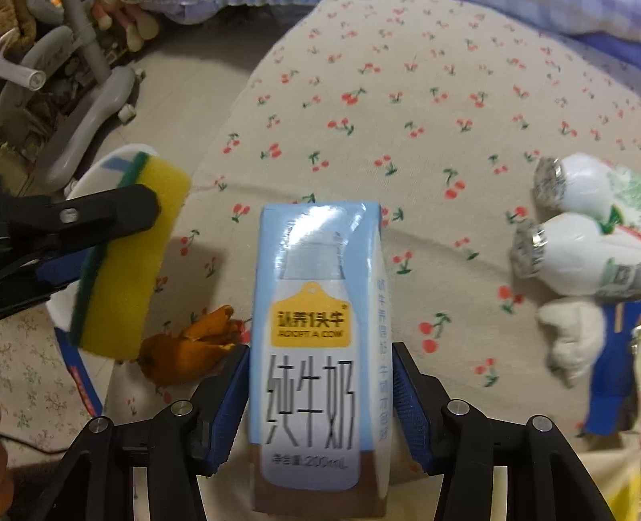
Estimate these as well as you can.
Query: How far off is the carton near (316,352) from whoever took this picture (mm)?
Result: 77
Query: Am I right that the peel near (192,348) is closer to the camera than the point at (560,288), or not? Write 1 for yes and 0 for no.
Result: 0
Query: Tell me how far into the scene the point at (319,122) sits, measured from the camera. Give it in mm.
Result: 175
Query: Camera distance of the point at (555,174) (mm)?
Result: 106
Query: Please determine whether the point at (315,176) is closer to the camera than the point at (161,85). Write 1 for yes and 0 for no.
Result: 1
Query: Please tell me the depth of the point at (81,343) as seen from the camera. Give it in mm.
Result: 101
